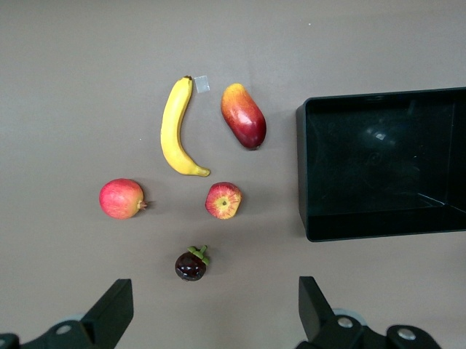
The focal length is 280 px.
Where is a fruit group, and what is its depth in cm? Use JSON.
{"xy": [121, 195], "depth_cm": 51.4}
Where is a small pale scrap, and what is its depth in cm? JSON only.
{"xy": [201, 81], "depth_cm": 53.8}
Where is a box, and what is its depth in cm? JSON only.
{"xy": [382, 155], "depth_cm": 55.8}
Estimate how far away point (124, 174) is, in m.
0.568
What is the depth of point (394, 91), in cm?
53.8
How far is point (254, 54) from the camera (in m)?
0.529
